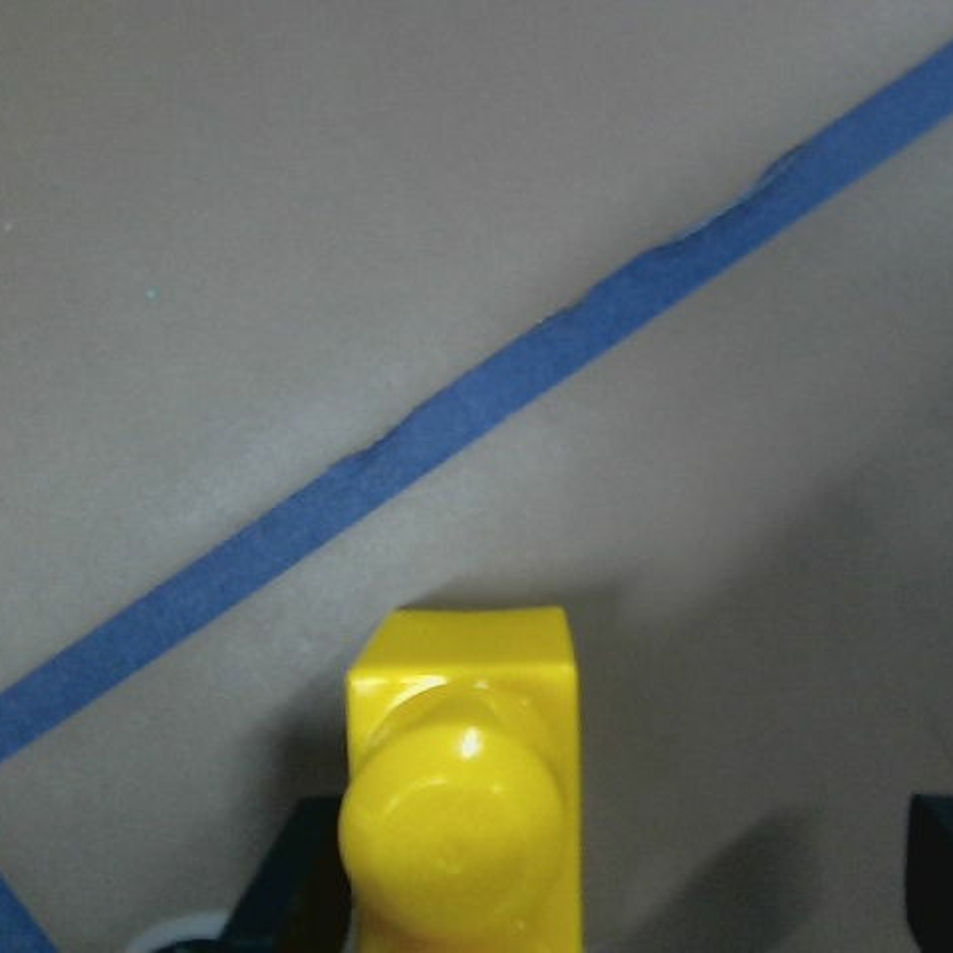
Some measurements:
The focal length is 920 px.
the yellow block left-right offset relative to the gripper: 1.0 in left.
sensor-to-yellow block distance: 4.5 in.
